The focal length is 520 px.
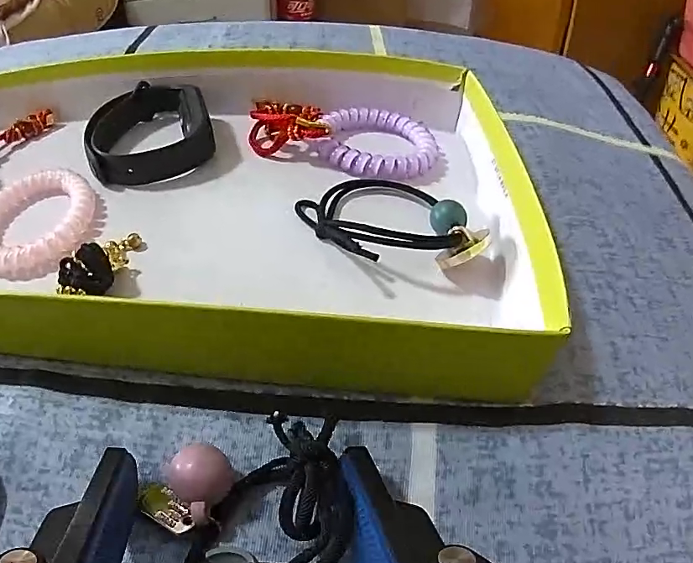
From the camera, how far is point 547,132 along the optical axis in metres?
0.249

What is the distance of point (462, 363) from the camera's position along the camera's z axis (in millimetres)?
124

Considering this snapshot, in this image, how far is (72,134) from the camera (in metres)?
0.217

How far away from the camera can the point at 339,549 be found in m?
0.096

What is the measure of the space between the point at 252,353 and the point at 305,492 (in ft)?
0.118

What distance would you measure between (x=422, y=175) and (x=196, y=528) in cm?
15.6

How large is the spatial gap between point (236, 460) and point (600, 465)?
10.1 centimetres

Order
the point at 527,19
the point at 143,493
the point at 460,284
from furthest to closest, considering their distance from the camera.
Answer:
the point at 527,19, the point at 460,284, the point at 143,493

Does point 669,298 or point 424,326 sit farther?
point 669,298

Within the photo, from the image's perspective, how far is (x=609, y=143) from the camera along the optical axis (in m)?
0.253

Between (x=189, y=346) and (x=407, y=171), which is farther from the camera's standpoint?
(x=407, y=171)

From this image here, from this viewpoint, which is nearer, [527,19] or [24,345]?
[24,345]

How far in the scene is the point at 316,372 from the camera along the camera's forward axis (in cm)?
12.9

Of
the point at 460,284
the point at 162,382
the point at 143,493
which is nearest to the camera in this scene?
the point at 143,493

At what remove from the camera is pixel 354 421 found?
0.131 meters

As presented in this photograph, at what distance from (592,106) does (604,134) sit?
0.035m

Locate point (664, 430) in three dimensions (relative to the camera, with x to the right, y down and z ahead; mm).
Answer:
(104, 42, 137)

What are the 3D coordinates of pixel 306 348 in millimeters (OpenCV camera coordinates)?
(-9, 16, 121)

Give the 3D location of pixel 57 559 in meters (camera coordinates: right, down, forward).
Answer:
(-0.045, 0.045, 0.065)

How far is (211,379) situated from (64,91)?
181 mm

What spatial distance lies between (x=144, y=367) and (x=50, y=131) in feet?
0.532

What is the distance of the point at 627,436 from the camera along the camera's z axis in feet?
0.441

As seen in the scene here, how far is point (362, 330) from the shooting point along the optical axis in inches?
4.56
